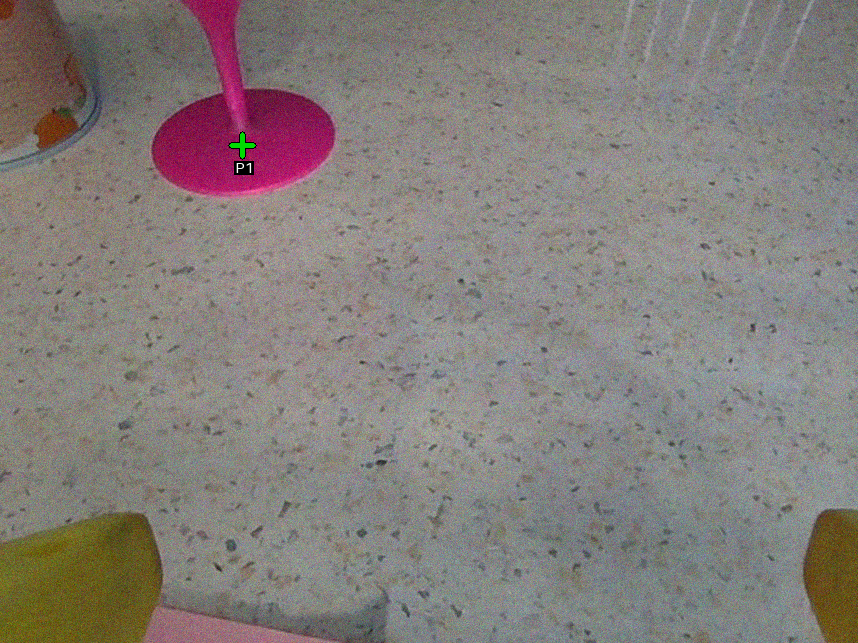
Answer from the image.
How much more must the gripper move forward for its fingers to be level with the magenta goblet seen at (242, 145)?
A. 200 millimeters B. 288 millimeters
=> A. 200 millimeters
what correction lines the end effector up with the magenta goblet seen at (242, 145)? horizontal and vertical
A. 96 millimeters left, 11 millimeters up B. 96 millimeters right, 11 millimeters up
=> A. 96 millimeters left, 11 millimeters up
